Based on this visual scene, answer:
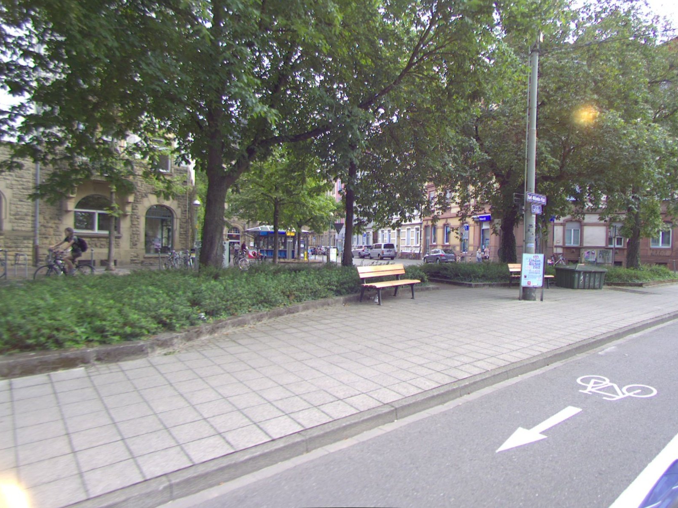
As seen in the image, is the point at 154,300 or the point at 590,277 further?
the point at 590,277

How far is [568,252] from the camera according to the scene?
114 ft

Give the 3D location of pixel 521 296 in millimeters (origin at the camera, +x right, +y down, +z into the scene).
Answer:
(4989, 1125, 11375)

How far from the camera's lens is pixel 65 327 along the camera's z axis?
4.68 meters

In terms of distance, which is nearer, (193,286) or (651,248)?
(193,286)

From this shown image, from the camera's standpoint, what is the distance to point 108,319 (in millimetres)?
4926

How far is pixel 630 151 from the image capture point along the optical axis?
12730 mm

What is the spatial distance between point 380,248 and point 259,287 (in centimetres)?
4254

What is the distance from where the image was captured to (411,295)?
10908 millimetres

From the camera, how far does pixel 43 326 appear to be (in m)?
4.65

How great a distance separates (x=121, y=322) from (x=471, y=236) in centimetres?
3786

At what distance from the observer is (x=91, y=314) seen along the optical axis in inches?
203

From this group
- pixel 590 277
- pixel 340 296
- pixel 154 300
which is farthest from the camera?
pixel 590 277

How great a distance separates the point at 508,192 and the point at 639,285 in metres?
6.15

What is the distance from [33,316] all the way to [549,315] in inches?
353

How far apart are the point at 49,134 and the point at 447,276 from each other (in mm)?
12935

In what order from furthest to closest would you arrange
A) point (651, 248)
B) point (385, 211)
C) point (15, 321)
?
point (651, 248) → point (385, 211) → point (15, 321)

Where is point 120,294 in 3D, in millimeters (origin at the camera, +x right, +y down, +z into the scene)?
(-2916, 514, 5714)

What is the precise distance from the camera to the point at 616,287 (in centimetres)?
1534

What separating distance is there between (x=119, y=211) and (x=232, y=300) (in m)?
16.3

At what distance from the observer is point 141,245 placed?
28574 millimetres

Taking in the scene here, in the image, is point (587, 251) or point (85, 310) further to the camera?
point (587, 251)

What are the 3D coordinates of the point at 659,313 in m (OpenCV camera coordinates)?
(7.53, 1.35, 9.66)
